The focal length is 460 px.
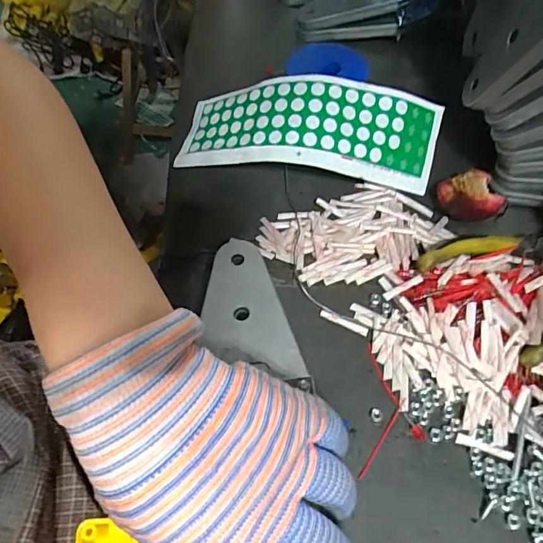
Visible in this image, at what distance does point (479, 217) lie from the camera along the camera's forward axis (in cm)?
34.7

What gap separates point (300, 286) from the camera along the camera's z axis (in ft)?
1.03

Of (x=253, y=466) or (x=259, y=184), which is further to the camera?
(x=259, y=184)

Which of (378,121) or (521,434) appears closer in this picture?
(521,434)

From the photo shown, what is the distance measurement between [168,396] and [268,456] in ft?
0.15

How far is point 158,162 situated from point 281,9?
104.3 centimetres

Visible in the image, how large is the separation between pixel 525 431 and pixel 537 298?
0.09 meters

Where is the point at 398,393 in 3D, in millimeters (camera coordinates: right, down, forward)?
(77, 74, 279)

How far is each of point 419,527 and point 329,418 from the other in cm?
9.1

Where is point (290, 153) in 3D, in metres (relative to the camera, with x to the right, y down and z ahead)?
(0.014, -0.085, 0.331)

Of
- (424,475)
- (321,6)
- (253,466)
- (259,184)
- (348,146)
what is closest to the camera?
(253,466)

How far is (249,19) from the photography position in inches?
21.96

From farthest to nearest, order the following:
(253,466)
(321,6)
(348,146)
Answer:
1. (321,6)
2. (348,146)
3. (253,466)

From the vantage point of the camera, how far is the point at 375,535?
239 mm

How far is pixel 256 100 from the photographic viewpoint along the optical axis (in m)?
0.36

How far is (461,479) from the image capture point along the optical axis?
255mm

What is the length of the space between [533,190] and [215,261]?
9.94 inches

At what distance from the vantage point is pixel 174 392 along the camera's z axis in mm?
174

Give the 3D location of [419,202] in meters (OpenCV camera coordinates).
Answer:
(0.116, -0.054, 0.361)

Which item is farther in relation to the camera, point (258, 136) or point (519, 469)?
point (258, 136)

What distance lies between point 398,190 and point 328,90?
9.5 cm

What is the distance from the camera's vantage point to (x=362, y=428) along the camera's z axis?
10.58 inches

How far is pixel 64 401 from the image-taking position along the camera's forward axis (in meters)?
0.16
